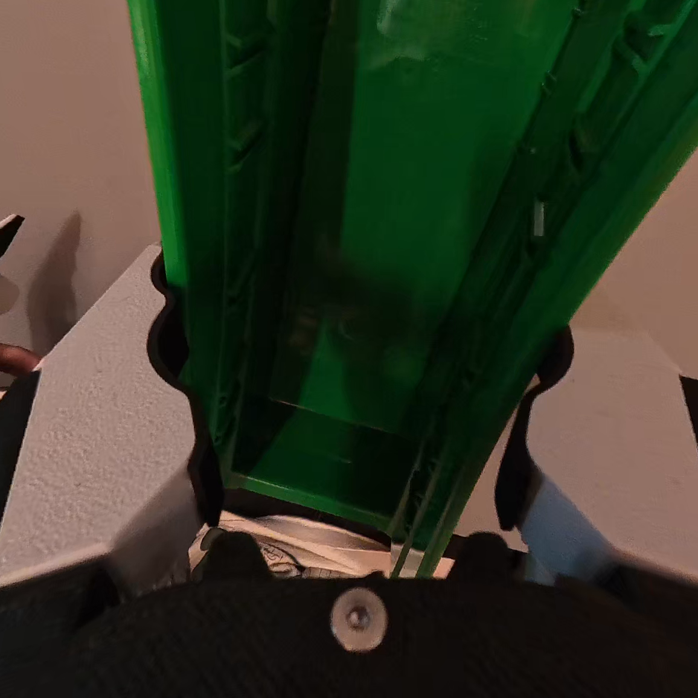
Prompt: What's the z-distance of the green bin near column 407, row 76 from the camera?
(A) 1 cm
(B) 7 cm
(C) 15 cm
(D) 3 cm
Response: C

Prompt: If I drew a straight line from the spot at column 90, row 458 to the green bin near column 407, row 76, how long would it be?
(A) 1 cm
(B) 3 cm
(C) 6 cm
(D) 14 cm
Response: D

Prompt: Where along the depth axis is the spot at column 90, row 458, counting from the camera?
(A) 1 cm
(B) 7 cm
(C) 3 cm
(D) 2 cm
Response: B

